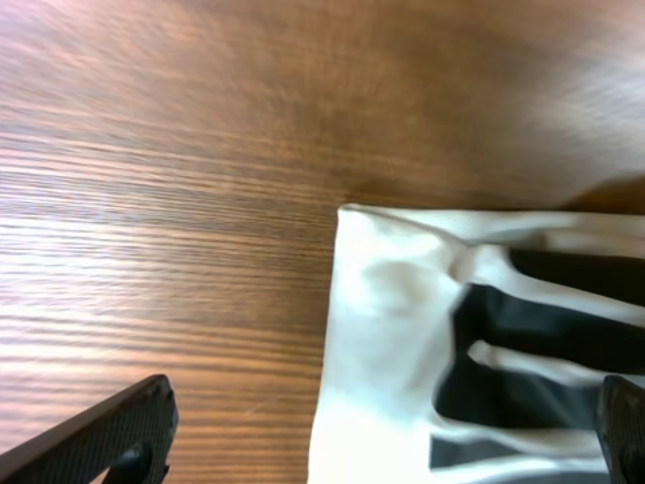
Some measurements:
### Give me the depth of the cloth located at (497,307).
5.7 inches

### how far sideways is the cloth from the tool tip
right 1.4 inches

